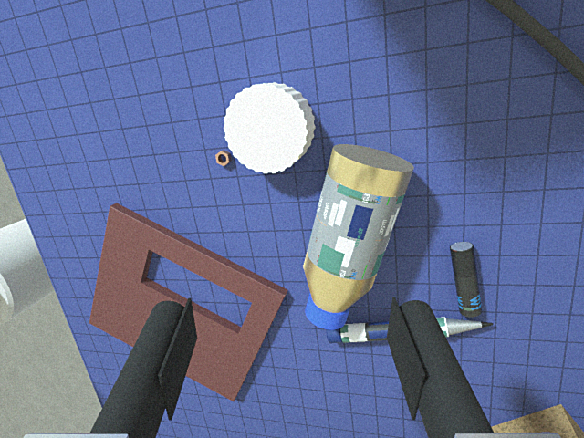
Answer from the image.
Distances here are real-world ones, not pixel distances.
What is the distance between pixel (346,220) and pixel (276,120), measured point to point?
0.07 metres

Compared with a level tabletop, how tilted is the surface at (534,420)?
90°

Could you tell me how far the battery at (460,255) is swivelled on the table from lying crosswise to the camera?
74°

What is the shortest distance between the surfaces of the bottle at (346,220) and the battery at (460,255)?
0.04 metres

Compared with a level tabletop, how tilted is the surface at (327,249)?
26°

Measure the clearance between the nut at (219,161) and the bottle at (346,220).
0.07 metres

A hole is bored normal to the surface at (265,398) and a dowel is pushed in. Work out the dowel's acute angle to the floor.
90°

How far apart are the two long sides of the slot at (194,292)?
0.04 metres

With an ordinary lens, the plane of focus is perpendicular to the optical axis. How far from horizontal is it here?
26°

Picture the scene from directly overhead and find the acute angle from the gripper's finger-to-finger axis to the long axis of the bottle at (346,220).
78°

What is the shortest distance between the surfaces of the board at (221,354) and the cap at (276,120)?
0.09 metres

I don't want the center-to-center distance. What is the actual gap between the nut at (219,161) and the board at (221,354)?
0.07 metres

